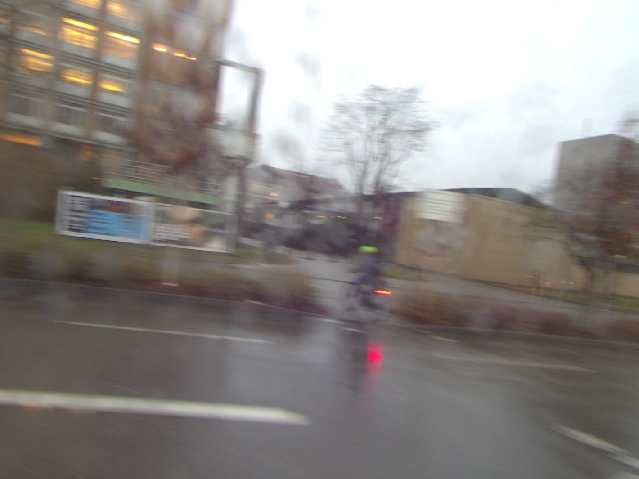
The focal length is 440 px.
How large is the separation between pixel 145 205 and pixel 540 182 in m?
19.3

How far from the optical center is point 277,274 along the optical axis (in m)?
11.4

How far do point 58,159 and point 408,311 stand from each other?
2616 cm

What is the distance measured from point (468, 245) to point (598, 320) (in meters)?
18.5

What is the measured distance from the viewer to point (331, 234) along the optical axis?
147 ft

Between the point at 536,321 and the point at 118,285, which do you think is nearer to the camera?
the point at 118,285

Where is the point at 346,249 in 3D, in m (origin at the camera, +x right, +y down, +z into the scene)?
(2.69, 0.97, 44.06)

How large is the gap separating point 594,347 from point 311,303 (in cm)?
774

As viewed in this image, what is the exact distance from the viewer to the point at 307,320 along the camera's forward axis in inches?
414

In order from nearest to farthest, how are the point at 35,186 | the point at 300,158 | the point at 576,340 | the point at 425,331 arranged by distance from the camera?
the point at 425,331 < the point at 576,340 < the point at 35,186 < the point at 300,158

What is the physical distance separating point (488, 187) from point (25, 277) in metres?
49.3

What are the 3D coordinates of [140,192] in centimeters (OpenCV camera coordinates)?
(-785, -196, 1979)

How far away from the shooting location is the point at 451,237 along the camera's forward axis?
32.6 metres

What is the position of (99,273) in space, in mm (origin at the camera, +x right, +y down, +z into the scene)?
(-4864, 728, 9949)

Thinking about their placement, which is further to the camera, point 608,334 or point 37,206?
point 37,206

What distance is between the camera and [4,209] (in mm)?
29576

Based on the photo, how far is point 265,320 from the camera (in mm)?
10266

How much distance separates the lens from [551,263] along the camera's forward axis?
3453 centimetres

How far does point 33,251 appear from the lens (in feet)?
33.0

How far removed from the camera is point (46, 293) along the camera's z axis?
9.39 m

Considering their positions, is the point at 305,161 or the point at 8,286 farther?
the point at 305,161

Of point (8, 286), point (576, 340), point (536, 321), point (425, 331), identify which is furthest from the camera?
point (536, 321)

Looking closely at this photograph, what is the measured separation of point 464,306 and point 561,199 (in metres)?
12.6
